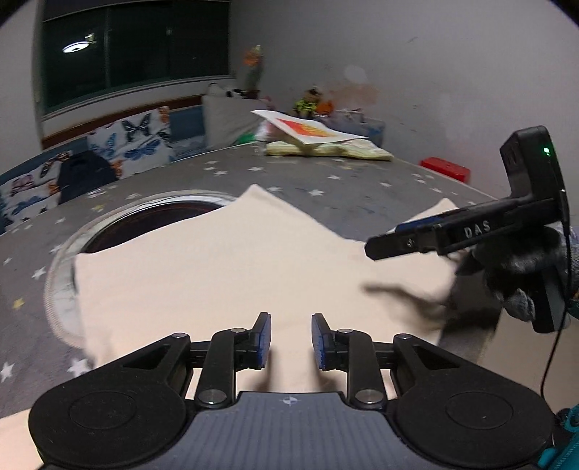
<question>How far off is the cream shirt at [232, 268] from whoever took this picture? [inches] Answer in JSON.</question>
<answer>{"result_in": 10.3}</answer>
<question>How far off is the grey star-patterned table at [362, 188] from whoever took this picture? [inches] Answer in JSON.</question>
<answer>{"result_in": 17.6}</answer>
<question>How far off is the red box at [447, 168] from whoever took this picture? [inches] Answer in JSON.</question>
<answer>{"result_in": 48.9}</answer>
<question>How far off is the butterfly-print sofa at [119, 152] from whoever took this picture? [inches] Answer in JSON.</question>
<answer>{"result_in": 55.3}</answer>
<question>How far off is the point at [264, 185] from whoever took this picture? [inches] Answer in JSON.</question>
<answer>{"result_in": 17.6}</answer>
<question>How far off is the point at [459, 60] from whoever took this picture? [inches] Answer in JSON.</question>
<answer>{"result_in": 41.6}</answer>
